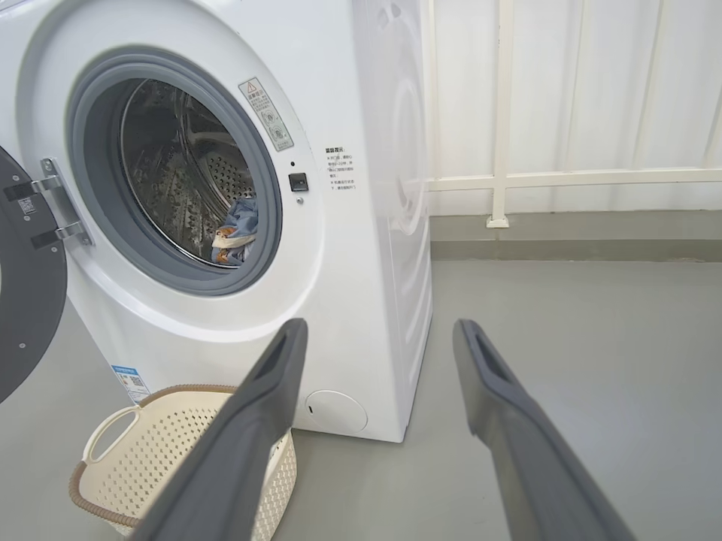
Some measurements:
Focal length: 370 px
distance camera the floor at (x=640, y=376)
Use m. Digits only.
0.655

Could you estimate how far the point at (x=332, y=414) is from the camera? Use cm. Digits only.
58.7

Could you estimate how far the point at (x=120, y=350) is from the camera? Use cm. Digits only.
66.3

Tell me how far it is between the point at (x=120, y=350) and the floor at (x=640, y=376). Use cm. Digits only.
93.4

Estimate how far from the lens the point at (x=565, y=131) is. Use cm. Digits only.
104.0

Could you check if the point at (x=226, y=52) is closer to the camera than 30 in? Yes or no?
yes

